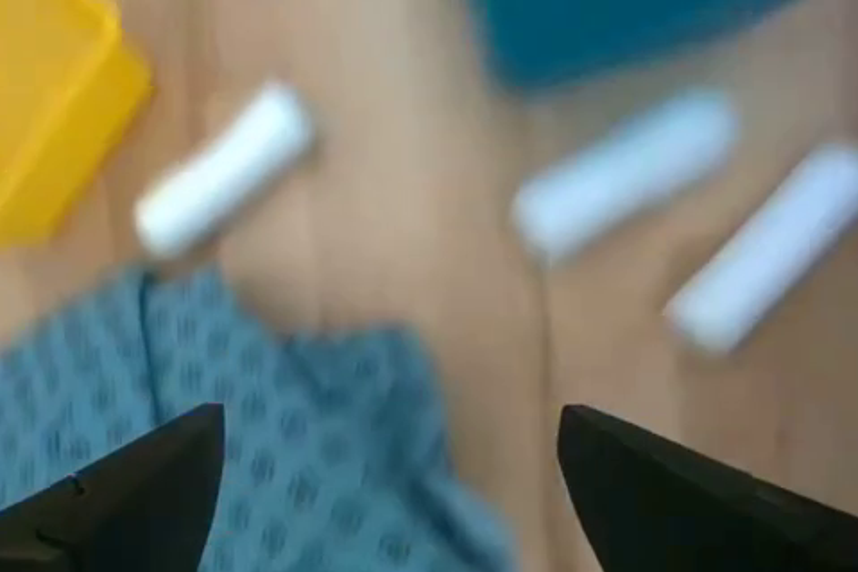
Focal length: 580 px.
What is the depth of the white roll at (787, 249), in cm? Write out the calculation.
Actual size: about 2.5 cm
Endpoints: (752, 216), (807, 268)
Apparent size = sqrt((807 - 752)^2 + (268 - 216)^2) = 76 px
Depth = focal length * actual size / apparent size = 580 * 2.5 / 76 = 19.1 cm
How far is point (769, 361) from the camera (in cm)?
21.3
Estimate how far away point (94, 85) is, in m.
0.220
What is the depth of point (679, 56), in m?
0.209
